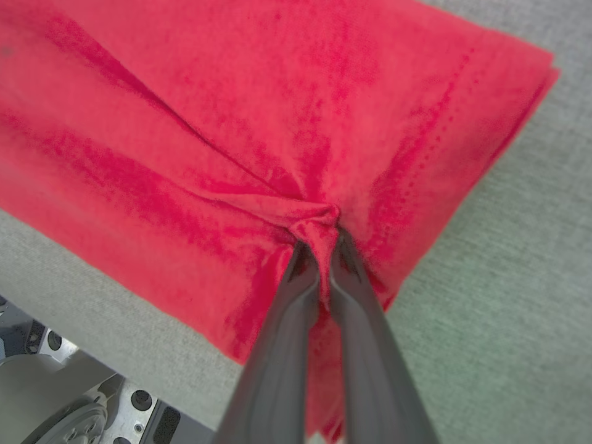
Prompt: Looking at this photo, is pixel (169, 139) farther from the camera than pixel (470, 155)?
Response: yes

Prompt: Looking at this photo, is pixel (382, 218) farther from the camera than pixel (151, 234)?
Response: no

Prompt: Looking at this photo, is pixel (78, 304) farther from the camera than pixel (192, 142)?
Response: yes

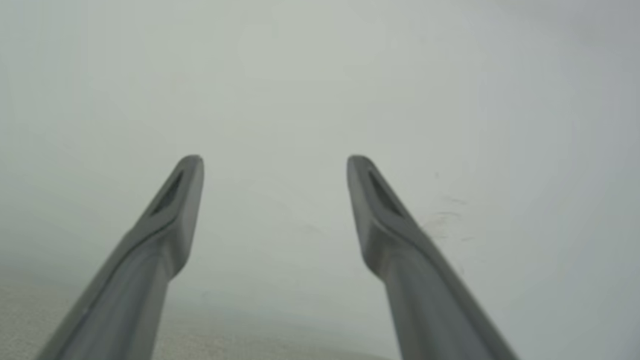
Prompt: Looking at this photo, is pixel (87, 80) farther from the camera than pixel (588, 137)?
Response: no

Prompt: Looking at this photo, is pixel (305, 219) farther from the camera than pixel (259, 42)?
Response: yes

